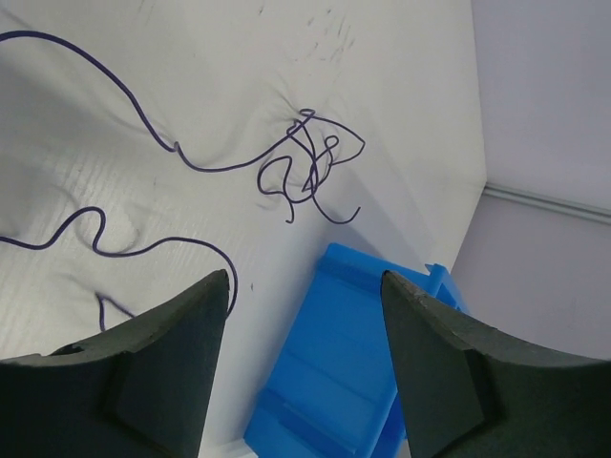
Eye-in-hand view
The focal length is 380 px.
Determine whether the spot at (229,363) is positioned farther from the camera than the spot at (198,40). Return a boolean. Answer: true
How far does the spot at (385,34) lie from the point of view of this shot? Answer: around 33.3 cm
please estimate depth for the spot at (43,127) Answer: around 14.5 cm
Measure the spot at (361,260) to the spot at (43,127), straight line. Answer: around 25.9 cm
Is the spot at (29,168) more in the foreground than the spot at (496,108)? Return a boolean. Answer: true
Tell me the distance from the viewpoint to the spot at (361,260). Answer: around 34.4 cm
